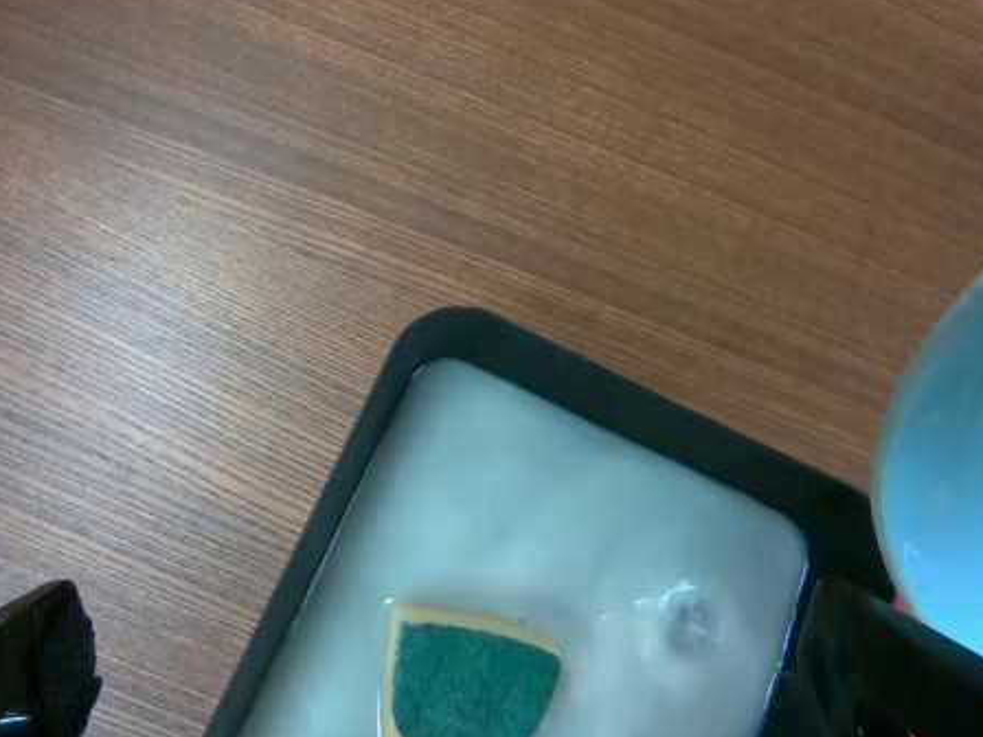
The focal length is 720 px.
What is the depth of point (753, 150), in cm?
32.1
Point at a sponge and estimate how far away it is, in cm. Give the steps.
Location: (475, 663)
Opposite edges: (384, 680), (549, 701)
Size in pixels = sqrt((549 - 384)**2 + (701 - 680)**2) = 166 px
Real size ~ 5.3 cm
Depth = focal length * real size / size in pixels = 720 * 5.3 / 166 = 23.0 cm
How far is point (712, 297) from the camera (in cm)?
30.1
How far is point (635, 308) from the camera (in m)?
0.296
